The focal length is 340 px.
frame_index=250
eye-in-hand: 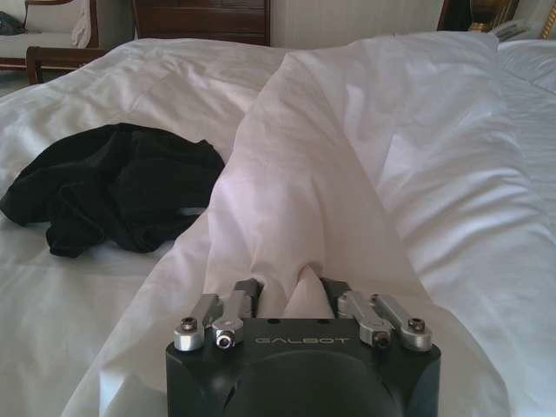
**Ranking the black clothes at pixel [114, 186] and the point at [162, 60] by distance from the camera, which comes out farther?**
The point at [162, 60]

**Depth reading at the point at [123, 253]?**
~41.9 cm

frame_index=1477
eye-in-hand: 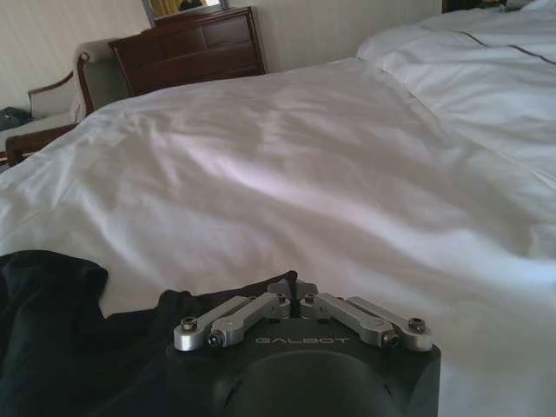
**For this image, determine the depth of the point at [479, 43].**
~68.0 cm

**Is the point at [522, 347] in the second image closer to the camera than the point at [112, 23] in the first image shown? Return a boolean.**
True

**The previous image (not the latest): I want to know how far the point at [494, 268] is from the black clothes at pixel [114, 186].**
~44.9 cm

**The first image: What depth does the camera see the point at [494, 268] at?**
~31.4 cm

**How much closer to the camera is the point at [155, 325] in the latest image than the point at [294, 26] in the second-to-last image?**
296.1 cm

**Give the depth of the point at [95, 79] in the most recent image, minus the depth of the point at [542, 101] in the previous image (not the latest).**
155.7 cm

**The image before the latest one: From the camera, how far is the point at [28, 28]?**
~326.9 cm

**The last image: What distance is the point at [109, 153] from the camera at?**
~77.4 cm

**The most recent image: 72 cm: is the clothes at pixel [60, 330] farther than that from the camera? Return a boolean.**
False

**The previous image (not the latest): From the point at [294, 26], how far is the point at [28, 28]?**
~256.8 cm

